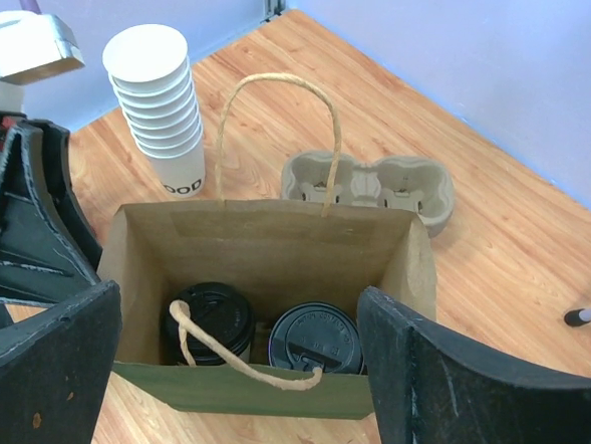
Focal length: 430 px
Which side would I find the pulp cup carrier at (365, 186) on relative to my fingers, left or right? Answer in a sentence.
Aligning the TCP with the pulp cup carrier at (365, 186) requires a shift to the right.

Compute the distance along the gripper's forward axis from the finger tips to the open paper bag at (276, 251). Answer in a sentence.
Along the tool axis, the open paper bag at (276, 251) sits beyond the tool tip by 14.1 cm.

In the left-right direction, how far is the open paper bag at (276, 251) from the fingers? Answer in a sentence.
The left/right displacement of the open paper bag at (276, 251) relative to the tool tip is 2.3 cm to the right.

